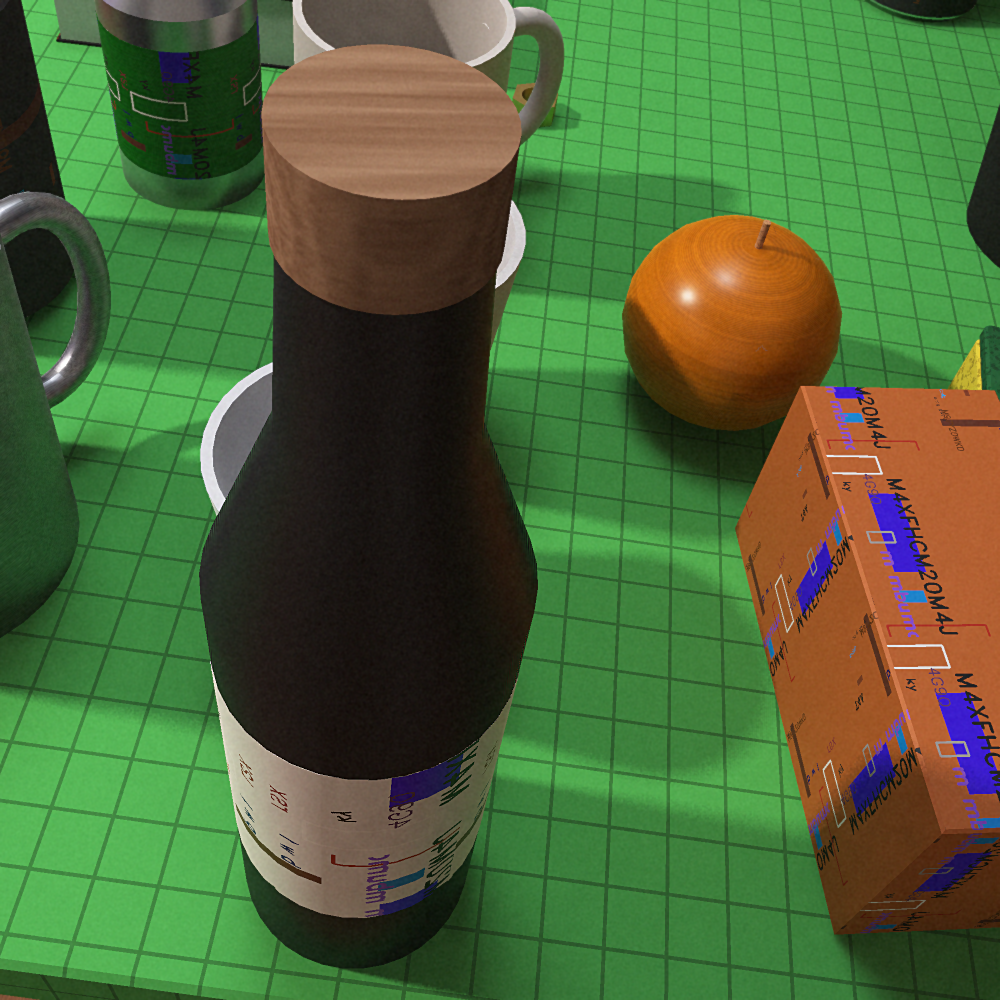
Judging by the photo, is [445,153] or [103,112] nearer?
[445,153]

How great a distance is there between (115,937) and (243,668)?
5.70 inches

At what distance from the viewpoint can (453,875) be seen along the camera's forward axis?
0.908 feet

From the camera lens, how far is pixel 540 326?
0.451 meters

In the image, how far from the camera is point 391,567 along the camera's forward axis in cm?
17.4

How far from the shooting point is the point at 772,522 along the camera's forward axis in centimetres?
36.5

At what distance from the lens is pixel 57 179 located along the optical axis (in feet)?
1.330

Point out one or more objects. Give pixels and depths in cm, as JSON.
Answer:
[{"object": "bottle", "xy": [372, 509], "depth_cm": 16.8}]

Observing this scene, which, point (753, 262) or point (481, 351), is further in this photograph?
point (753, 262)

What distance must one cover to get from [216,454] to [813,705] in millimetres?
180

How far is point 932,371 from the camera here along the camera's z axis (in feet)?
1.511

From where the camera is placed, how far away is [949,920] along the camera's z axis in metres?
0.315

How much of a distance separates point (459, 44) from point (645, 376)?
0.156 metres

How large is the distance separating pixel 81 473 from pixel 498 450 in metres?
0.140

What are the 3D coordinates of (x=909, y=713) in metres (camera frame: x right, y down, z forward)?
(0.098, 0.051, 0.279)

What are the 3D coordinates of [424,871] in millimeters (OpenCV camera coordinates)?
(-17, 81, 255)

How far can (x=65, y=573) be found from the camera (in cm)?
36.0
